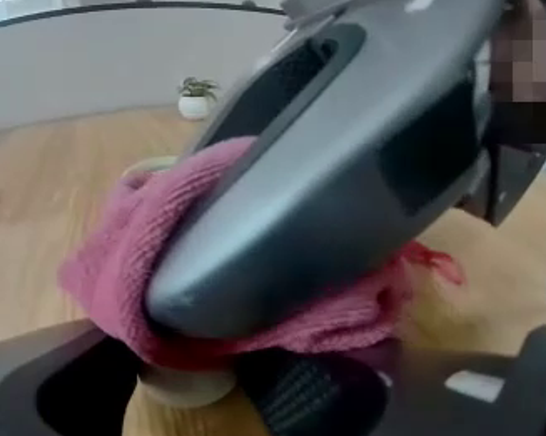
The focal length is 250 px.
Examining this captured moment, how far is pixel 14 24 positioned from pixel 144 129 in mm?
409

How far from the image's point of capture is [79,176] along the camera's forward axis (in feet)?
0.696

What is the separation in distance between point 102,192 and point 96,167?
65 millimetres

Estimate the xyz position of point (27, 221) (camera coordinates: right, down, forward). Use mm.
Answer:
(-198, 8, 142)

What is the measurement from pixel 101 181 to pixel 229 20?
1.849ft

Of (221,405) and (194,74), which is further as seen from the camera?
(194,74)

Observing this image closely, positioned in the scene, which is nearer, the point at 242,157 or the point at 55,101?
the point at 242,157

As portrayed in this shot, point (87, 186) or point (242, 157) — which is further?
point (87, 186)

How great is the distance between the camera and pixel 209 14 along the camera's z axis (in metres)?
0.486

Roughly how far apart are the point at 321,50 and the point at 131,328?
0.117m

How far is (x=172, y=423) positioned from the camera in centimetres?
8.1

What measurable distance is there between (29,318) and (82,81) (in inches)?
21.99

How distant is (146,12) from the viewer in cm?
40.2

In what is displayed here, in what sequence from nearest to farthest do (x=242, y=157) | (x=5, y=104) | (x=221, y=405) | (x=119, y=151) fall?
(x=242, y=157) < (x=221, y=405) < (x=119, y=151) < (x=5, y=104)

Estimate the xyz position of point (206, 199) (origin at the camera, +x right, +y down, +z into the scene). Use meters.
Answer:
(-0.016, -0.004, 0.059)

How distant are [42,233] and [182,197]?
0.558 feet

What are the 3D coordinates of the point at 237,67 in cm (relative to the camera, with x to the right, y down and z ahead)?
(-7.4, -40.0, 60.3)

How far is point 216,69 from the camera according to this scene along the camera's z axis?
0.571 m

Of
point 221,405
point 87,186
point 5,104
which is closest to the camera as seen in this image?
point 221,405

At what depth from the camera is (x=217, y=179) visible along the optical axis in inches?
2.42

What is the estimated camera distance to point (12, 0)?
1.695m

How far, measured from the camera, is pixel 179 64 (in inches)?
20.14

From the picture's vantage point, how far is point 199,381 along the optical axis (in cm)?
7.0
